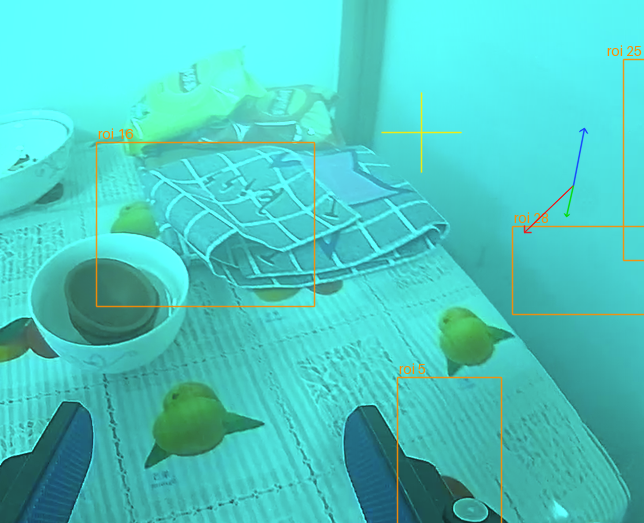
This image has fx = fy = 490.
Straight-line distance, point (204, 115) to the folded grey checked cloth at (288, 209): 16.7 cm.
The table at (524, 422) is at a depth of 35.3 cm.
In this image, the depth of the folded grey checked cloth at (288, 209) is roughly 48.1 cm.
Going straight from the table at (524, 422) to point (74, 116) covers 65.5 cm.
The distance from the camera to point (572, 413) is 36.4 cm.
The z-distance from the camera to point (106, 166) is 56.2 cm.
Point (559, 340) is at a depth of 52.8 cm.
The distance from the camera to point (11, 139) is 53.0 cm.
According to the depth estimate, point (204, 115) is 54.1 cm from the camera.
